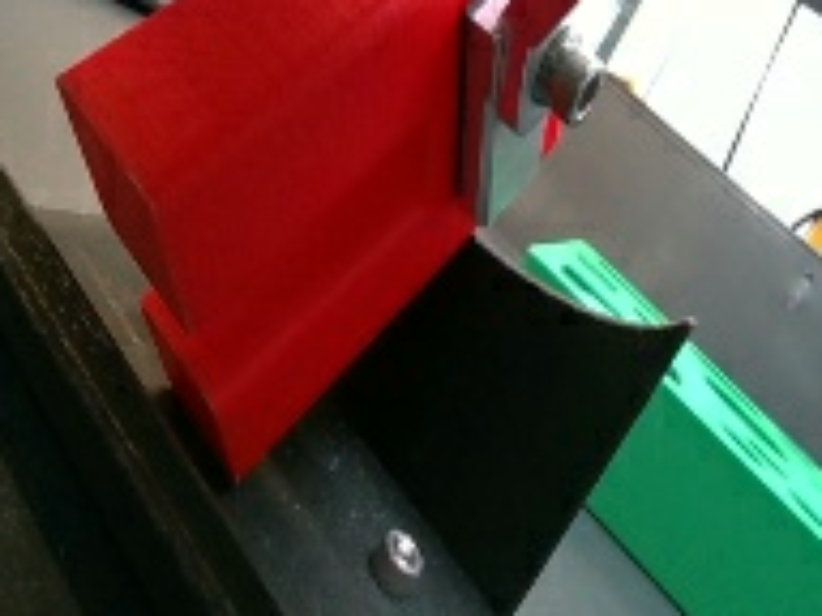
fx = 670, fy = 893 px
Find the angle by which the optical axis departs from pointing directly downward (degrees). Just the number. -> 73
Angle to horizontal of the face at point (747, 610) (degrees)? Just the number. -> 89
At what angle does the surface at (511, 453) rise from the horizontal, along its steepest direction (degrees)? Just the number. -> 89
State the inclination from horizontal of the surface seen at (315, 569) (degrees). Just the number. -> 1
